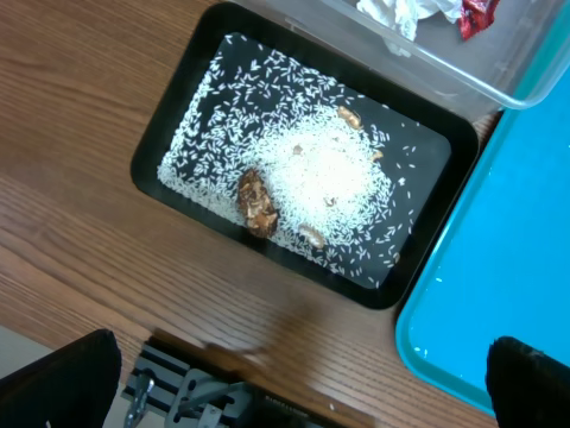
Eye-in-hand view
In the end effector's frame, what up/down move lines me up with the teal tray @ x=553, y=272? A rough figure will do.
14 centimetres down

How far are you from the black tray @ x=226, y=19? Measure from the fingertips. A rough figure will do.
34 centimetres

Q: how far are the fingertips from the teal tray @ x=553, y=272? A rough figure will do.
37 centimetres

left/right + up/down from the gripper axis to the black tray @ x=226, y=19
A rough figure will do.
7 centimetres left, 8 centimetres up

